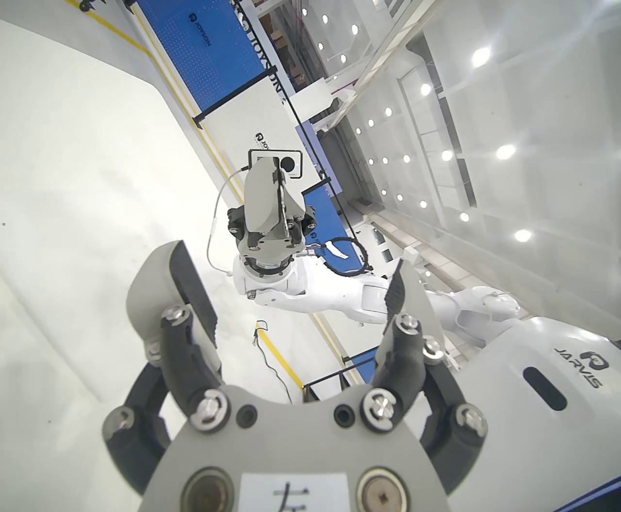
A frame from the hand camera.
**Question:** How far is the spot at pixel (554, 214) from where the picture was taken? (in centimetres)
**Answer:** 598.6 centimetres.

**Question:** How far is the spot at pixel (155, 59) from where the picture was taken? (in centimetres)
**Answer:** 242.7 centimetres.

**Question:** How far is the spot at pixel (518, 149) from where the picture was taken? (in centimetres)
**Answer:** 620.1 centimetres.

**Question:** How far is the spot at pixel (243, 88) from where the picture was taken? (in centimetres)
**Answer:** 255.4 centimetres.

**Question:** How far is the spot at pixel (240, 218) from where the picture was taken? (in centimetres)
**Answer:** 22.4 centimetres.

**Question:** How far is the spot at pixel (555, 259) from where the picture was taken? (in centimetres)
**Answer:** 636.5 centimetres.

